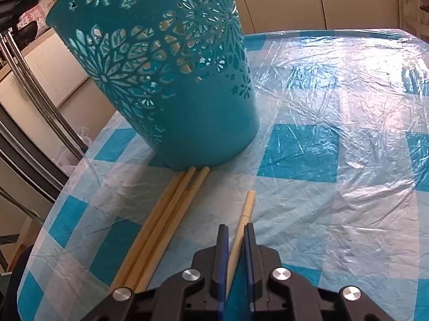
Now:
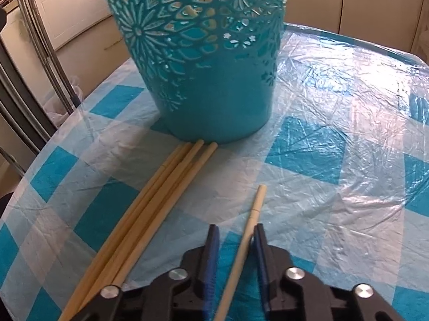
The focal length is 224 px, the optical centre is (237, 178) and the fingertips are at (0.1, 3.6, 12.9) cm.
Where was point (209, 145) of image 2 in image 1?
[201, 170]
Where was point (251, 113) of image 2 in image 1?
[235, 130]
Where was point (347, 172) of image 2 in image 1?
[344, 166]
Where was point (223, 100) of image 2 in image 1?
[199, 123]
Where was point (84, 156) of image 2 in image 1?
[93, 201]
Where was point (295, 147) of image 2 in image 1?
[286, 153]
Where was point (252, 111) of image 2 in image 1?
[235, 127]
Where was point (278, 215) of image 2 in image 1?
[276, 226]
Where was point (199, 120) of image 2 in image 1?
[185, 148]
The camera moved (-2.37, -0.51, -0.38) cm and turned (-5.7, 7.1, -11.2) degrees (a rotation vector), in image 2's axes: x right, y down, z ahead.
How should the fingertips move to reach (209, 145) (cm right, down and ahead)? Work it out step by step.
Same point in image 1: (201, 170)
Lens distortion: small
Corrected for the turn = (201, 170) rotated by (5.7, -7.1, 11.2) degrees = (176, 137)
Disparity in x = 176 − 209 = -33 px
Pixels from centre = 176 − 237 = -61 px
Depth = (focal length × move right − pixels from centre × move ahead) ÷ disparity = (224 × (-2.37) − (-61) × (-0.38)) ÷ (-33) = (-530.88 − 23.18) ÷ (-33) = -554.06 ÷ (-33) = 16.8 cm
Right of the camera = (x − centre x) × depth ÷ focal length = (209 − 237) × 16.8 ÷ 224 = -2.1 cm
Down from the camera = (y − centre y) × depth ÷ focal length = (145 − 178) × 16.8 ÷ 224 = -2.5 cm
Offset = (right, down, depth) − fingertips = (-2.1, -2.5, 16.8) − (0.1, 3.6, 12.9) = (-2.2, -6.1, 3.9) cm
Between the fingers? no
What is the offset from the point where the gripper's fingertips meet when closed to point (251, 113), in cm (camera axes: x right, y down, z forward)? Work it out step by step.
Same point in image 1: (235, 130)
Lens distortion: small
Corrected for the turn = (235, 130) rotated by (5.7, -7.1, 11.2) degrees = (219, 104)
Disparity in x = 219 − 251 = -32 px
Pixels from centre = 219 − 237 = -18 px
Depth = (focal length × move right − pixels from centre × move ahead) ÷ disparity = (224 × (-2.37) − (-18) × (-0.38)) ÷ (-32) = (-530.88 − 6.84) ÷ (-32) = -537.72 ÷ (-32) = 16.8 cm
Right of the camera = (x − centre x) × depth ÷ focal length = (251 − 237) × 16.8 ÷ 224 = 1.1 cm
Down from the camera = (y − centre y) × depth ÷ focal length = (113 − 178) × 16.8 ÷ 224 = -4.9 cm
Offset = (right, down, depth) − fingertips = (1.1, -4.9, 16.8) − (0.1, 3.6, 12.9) = (1.0, -8.5, 3.9) cm
Between the fingers? no
